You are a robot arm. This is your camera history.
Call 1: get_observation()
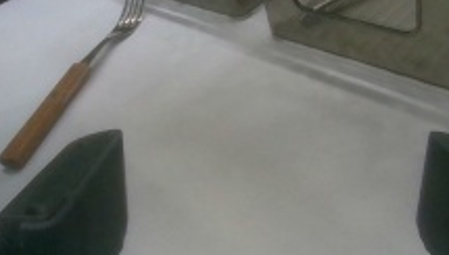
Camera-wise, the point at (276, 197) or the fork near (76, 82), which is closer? Looks like the point at (276, 197).
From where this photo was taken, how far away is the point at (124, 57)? Approximately 362 millimetres.
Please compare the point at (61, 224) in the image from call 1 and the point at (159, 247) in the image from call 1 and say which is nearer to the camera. The closer one is the point at (61, 224) in the image from call 1.
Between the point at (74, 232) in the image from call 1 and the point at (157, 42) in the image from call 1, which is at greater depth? Probably the point at (157, 42) in the image from call 1.
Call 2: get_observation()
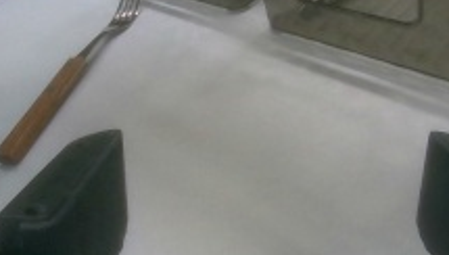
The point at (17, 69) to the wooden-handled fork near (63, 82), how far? Straight line: 78 millimetres.
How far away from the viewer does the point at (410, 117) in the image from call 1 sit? Roughly 239 millimetres from the viewpoint.
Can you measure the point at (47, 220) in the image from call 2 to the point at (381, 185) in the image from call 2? 173 millimetres or so.
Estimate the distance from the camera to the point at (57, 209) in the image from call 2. That's 69 millimetres.
